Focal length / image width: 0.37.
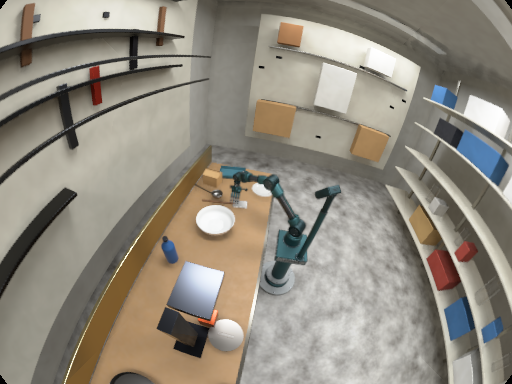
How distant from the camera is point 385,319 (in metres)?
1.714

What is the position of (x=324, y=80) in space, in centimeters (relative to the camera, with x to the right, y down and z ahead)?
(121.1, -197.1, 279.9)

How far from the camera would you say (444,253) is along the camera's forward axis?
5.782ft

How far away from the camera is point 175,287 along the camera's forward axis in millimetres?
647

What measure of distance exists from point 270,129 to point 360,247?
2.717 meters

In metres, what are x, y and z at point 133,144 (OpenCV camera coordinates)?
(-1.229, -0.476, 1.586)

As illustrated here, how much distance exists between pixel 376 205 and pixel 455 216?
1909 millimetres

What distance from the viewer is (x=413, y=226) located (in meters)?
2.499

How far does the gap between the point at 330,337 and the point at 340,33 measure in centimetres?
468.9

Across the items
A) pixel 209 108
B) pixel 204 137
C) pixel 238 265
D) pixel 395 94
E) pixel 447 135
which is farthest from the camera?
pixel 204 137

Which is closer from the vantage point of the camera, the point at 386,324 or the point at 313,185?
the point at 386,324

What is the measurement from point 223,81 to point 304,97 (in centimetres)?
189.3

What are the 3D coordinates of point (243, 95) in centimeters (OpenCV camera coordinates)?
(-28.6, -220.9, 394.9)

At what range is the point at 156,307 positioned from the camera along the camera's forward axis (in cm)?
99.4

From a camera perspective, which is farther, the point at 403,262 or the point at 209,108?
the point at 209,108

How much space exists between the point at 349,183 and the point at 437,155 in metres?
2.439

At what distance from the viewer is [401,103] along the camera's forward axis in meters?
2.850

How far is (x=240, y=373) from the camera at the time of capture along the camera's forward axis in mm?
752

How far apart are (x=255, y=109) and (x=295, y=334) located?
383.3cm

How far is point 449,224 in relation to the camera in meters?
1.920

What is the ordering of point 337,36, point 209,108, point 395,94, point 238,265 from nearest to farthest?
point 238,265
point 337,36
point 395,94
point 209,108

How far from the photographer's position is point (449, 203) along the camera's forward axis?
7.946ft

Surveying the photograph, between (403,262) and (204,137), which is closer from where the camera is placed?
(403,262)
